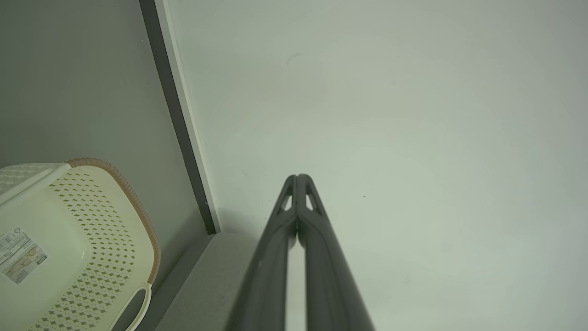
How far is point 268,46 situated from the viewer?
38.5cm

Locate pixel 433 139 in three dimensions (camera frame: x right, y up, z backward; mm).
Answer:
(251, 37, -393)

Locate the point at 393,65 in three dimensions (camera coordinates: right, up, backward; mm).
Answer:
(156, 147, -341)

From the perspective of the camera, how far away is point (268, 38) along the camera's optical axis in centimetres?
38.3

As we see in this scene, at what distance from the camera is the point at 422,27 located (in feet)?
1.023

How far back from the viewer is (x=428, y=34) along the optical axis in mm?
314

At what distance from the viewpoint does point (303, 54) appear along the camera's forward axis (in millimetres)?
373

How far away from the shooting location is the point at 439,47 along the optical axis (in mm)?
319

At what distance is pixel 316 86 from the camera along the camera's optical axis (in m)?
0.382

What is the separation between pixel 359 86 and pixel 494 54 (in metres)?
0.202

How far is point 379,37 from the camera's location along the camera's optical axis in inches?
13.02

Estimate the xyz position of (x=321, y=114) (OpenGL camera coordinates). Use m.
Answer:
(0.052, 0.083, -0.402)

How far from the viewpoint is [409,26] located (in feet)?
1.032
